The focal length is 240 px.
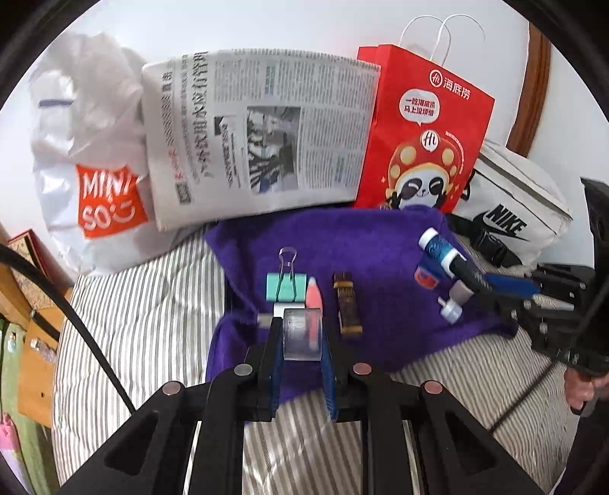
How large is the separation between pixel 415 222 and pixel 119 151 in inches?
15.29

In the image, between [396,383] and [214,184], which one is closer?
[396,383]

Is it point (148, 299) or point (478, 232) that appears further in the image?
point (478, 232)

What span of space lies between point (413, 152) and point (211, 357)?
348mm

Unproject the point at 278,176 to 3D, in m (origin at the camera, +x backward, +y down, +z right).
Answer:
(-0.262, -0.083, -0.030)

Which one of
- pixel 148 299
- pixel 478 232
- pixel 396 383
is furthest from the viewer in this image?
pixel 478 232

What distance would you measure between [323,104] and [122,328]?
0.339 meters

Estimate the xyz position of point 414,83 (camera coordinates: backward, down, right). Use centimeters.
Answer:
(-22.1, -21.3, 14.0)

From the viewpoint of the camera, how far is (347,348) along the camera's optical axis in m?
0.088

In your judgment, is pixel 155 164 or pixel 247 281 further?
pixel 247 281

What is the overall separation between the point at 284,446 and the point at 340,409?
0.134 metres

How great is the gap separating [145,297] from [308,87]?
0.303 m

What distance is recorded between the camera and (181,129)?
187 millimetres

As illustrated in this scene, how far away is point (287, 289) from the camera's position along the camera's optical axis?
236mm

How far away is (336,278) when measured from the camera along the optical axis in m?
0.257

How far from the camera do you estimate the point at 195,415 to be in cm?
5.9

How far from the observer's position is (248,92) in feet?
0.672

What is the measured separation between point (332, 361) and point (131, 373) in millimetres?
211

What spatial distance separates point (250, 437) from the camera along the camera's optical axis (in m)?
0.140

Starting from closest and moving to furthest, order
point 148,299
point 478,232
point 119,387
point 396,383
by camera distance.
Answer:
point 396,383
point 119,387
point 148,299
point 478,232

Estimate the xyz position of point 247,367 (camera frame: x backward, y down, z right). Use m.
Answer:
(-0.076, 0.044, -0.021)

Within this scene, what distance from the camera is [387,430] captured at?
0.046 meters

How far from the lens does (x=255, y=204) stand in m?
0.252
